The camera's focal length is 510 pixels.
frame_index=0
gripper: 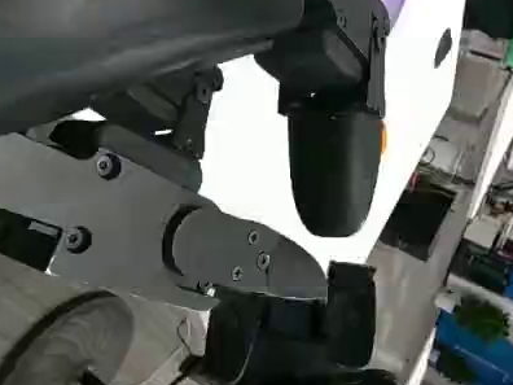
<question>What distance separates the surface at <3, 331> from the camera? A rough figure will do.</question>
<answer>1.2 metres</answer>
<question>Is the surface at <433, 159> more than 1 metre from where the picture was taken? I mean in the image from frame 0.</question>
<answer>yes</answer>
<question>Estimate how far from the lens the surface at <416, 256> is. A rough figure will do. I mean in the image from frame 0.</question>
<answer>2.6 metres</answer>
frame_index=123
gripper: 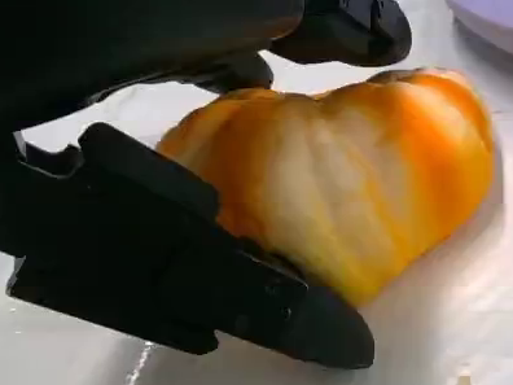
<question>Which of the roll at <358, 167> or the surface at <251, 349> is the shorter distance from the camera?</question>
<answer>the roll at <358, 167></answer>
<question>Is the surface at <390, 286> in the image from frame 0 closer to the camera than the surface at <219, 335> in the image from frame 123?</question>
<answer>no</answer>
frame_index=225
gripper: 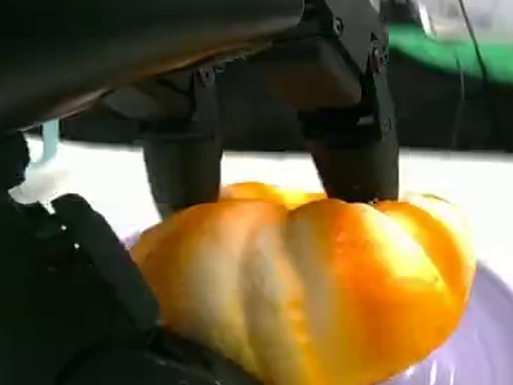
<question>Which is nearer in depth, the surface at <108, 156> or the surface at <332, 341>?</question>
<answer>the surface at <332, 341></answer>
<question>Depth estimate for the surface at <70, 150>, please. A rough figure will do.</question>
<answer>0.5 metres</answer>
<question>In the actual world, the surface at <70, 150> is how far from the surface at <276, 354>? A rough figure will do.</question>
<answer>0.4 metres</answer>
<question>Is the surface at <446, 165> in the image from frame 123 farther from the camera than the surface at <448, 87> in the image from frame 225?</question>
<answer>no</answer>
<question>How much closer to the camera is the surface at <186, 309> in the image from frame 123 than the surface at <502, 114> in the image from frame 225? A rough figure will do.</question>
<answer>0.7 metres</answer>
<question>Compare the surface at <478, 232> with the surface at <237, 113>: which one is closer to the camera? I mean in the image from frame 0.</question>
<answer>the surface at <237, 113></answer>
